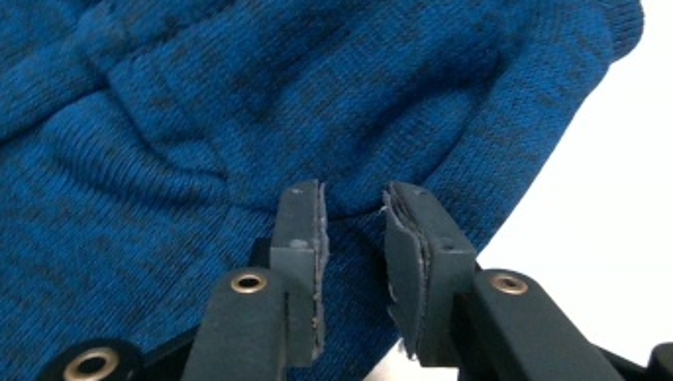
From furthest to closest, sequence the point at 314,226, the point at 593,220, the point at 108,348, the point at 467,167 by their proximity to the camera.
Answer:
1. the point at 593,220
2. the point at 467,167
3. the point at 314,226
4. the point at 108,348

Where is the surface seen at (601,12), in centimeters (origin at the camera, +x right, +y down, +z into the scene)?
(7.6, -5.1, 12.5)

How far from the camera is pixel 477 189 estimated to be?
0.100 metres

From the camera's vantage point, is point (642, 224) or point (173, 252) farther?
point (642, 224)

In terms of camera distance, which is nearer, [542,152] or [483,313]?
[483,313]

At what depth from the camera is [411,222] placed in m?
0.083

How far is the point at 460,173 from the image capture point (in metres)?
0.101

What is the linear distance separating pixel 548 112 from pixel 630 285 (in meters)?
0.058

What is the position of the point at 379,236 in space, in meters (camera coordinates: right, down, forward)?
(0.010, 0.011, 0.101)

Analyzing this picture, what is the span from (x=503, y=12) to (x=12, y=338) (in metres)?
0.145

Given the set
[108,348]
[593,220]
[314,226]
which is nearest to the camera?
[108,348]

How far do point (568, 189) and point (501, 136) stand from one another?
0.141 ft

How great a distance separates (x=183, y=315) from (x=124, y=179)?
0.111 ft

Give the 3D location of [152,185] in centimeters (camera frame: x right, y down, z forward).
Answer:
(-4.3, -0.1, 9.6)

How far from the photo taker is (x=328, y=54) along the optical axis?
0.125 metres

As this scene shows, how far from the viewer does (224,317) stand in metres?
0.061

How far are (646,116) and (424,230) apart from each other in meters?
0.112

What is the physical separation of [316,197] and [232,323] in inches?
1.49

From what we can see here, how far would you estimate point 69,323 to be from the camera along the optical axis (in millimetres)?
87

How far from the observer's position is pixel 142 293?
91 millimetres

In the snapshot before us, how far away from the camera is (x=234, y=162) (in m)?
0.103

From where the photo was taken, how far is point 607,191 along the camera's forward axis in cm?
13.3

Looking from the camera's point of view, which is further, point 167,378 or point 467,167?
point 467,167
